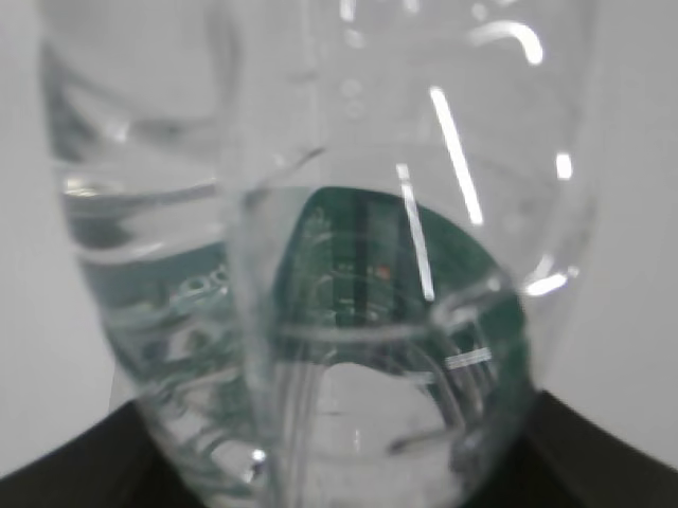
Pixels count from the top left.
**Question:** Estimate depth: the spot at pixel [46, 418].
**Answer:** 13.5 inches

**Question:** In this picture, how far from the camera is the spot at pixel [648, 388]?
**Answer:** 9.3 inches

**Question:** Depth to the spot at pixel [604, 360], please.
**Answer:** 9.9 inches

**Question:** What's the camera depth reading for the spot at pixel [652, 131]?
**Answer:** 9.8 inches

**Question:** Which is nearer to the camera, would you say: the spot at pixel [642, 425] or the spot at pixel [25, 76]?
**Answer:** the spot at pixel [642, 425]

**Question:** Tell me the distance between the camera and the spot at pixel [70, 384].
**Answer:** 13.5 inches

